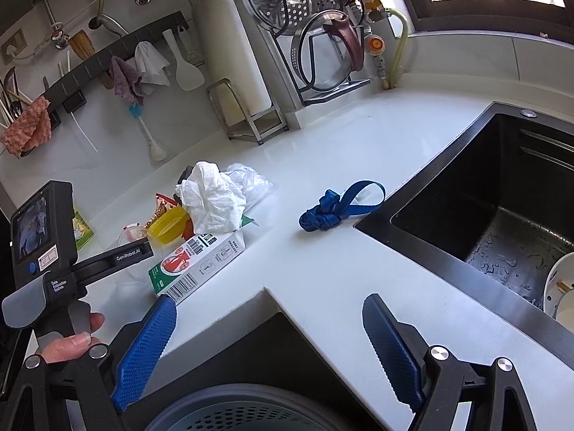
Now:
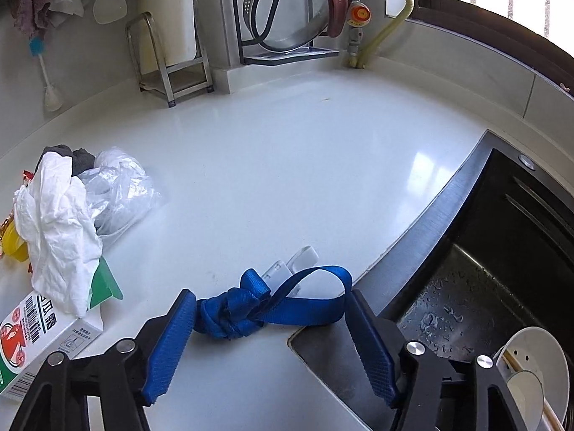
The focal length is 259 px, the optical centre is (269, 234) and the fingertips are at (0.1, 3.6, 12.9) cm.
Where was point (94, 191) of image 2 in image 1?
[234, 180]
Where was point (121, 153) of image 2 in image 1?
[242, 165]
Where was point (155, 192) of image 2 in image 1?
[269, 183]
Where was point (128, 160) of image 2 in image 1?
[248, 168]
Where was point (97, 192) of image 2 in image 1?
[234, 181]
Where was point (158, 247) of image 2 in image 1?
[276, 208]
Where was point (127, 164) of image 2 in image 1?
[249, 169]
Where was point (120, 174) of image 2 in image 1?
[247, 172]
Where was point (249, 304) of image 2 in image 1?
[330, 200]
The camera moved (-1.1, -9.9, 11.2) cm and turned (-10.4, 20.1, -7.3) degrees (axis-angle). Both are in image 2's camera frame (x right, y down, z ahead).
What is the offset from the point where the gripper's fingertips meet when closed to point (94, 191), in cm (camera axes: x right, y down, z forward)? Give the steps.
Same point in image 1: (234, 180)
Lens distortion: large, but it mostly cancels out here
Corrected for the turn = (234, 180) rotated by (10.4, -20.1, 7.3) degrees = (139, 107)
Shift in y = 107 - 191 = -84 px
Pixels from centre = 107 - 234 = -127 px
Depth = (focal length * move down - pixels from centre * move ahead) / shift = (259 * (-9.9) - (-127) * 11.2) / (-84) = (-2564.1 - (-1422.4)) / (-84) = -1141.7 / (-84) = 13.6 cm
Right of the camera ≈ -11.1 cm
Down from the camera ≈ -2.7 cm
Offset = (right, down, depth) - fingertips = (-11.1, -2.7, 13.6) - (0.1, 3.6, 12.9) = (-11.2, -6.3, 0.7) cm
Between the fingers? no
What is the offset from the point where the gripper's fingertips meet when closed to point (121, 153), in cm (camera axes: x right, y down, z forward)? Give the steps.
Same point in image 1: (242, 165)
Lens distortion: too large to triangulate
Estimated depth ≈ 18.1 cm
Right of the camera ≈ -12.3 cm
Down from the camera ≈ -6.7 cm
Offset = (right, down, depth) - fingertips = (-12.3, -6.7, 18.1) - (0.1, 3.6, 12.9) = (-12.4, -10.3, 5.2) cm
Between the fingers? no
